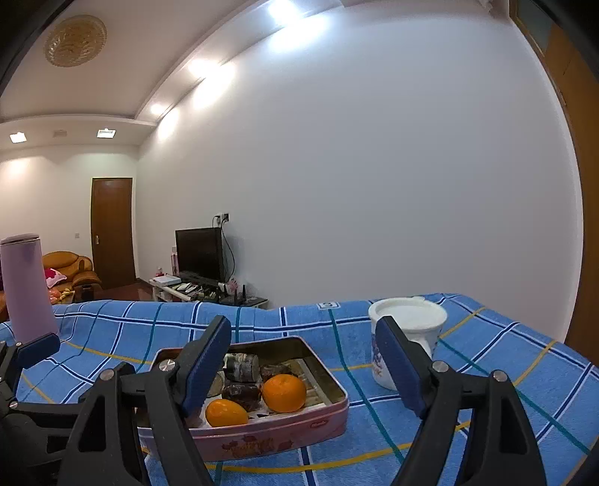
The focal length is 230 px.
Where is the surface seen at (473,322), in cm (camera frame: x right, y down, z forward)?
(27.6, 10.4, 28.5)

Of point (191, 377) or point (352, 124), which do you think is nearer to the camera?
point (191, 377)

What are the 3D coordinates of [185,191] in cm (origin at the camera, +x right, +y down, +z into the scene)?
(-130.0, -74.3, 225.4)

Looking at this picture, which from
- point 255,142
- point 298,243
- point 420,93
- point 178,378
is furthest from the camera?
point 255,142

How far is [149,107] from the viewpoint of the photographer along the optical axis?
2.301 meters

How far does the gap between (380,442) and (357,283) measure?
3.770ft

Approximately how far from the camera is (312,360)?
0.889 ft

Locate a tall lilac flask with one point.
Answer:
(26, 288)

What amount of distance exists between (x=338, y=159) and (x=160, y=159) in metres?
2.861

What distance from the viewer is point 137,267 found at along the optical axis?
3613 mm

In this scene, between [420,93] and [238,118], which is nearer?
[420,93]

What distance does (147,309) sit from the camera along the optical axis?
355mm

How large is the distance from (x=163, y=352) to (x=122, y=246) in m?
4.527

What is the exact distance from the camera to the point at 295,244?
4.886ft

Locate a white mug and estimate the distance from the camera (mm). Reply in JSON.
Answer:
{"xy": [419, 320], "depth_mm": 236}

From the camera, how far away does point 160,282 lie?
6.592 feet

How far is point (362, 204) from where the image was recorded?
121.0 centimetres

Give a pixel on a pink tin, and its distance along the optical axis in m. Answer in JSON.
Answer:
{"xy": [285, 432], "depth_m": 0.154}

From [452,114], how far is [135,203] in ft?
15.682

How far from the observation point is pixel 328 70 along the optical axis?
1178 mm
